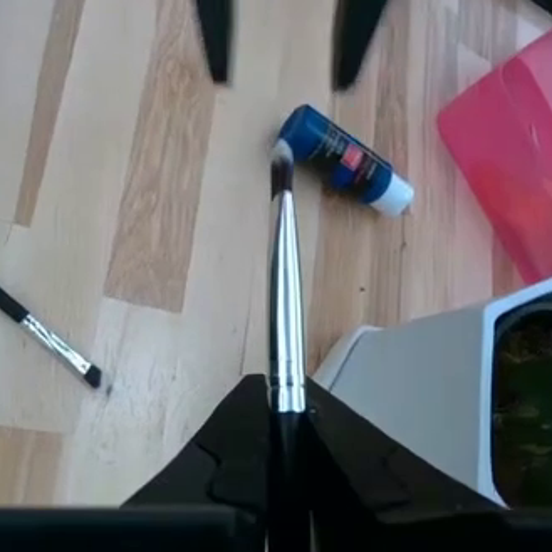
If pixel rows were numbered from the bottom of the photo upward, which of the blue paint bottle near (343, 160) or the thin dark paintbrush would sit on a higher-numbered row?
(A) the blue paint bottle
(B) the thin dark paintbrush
(A) the blue paint bottle
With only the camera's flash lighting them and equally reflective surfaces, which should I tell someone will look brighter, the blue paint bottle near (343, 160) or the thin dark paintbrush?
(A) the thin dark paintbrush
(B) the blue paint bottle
(A) the thin dark paintbrush
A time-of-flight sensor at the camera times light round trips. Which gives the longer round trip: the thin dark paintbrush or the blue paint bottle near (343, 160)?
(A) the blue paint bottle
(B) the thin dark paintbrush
(A) the blue paint bottle
